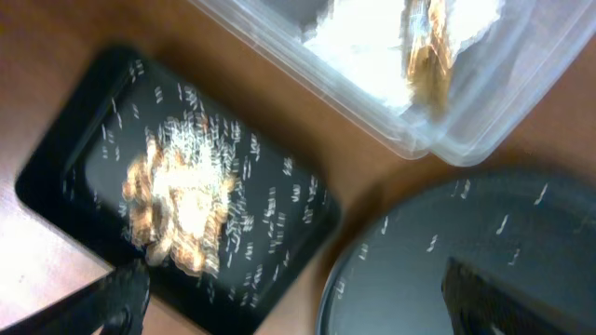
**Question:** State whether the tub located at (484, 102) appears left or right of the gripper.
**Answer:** I'm going with right.

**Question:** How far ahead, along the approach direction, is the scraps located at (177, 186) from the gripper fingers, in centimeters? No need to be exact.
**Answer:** About 20 centimeters, forward only.

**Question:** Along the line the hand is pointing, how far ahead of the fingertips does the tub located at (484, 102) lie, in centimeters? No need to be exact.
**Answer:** 22 centimeters.

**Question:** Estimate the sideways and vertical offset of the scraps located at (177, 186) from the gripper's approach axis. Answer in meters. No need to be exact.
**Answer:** The gripper should go 0.12 meters left and 0.08 meters down.

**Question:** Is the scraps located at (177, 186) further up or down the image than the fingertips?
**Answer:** The scraps located at (177, 186) is further up in the image.

